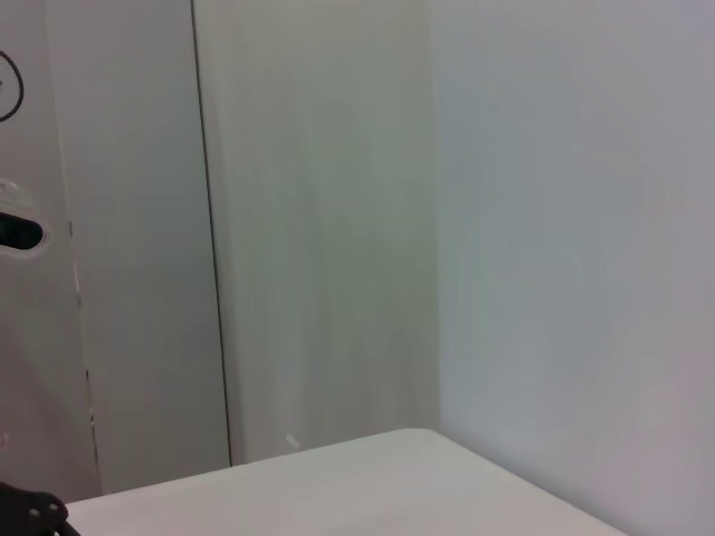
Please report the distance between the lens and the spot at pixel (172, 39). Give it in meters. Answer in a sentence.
The spot at pixel (172, 39) is at a depth of 1.778 meters.

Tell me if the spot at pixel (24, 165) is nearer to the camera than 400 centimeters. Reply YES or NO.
YES.

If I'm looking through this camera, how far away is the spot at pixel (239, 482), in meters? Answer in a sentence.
The spot at pixel (239, 482) has a depth from the camera of 0.659 meters.

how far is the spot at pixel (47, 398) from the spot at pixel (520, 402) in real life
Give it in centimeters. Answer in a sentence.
distance from the spot at pixel (520, 402) to the spot at pixel (47, 398) is roughly 154.0 centimeters

